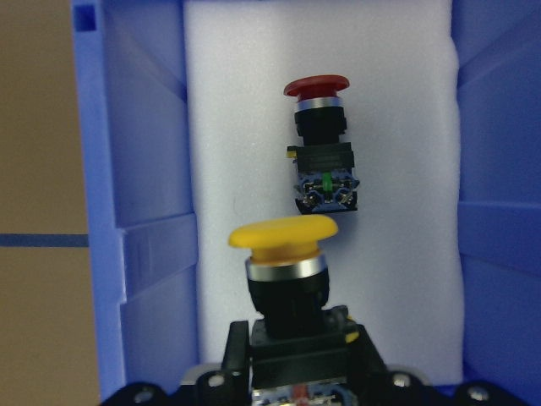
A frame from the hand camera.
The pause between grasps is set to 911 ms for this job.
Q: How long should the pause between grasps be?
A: 911 ms
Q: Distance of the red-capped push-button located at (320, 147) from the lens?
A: roughly 0.222 m
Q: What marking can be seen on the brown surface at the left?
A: A dark horizontal stripe
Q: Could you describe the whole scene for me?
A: A blue plastic bin with a white lining holds a red mushroom-capped push-button. In front of it, a similar push-button with a yellow cap sits between the dark fingers of a gripper. A brown surface is visible outside the bin on the left.
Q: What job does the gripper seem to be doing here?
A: Picking or placing push-buttons
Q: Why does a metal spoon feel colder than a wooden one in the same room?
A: Metal conducts heat away from your hand faster than wood does.
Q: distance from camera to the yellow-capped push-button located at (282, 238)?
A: roughly 0.132 m
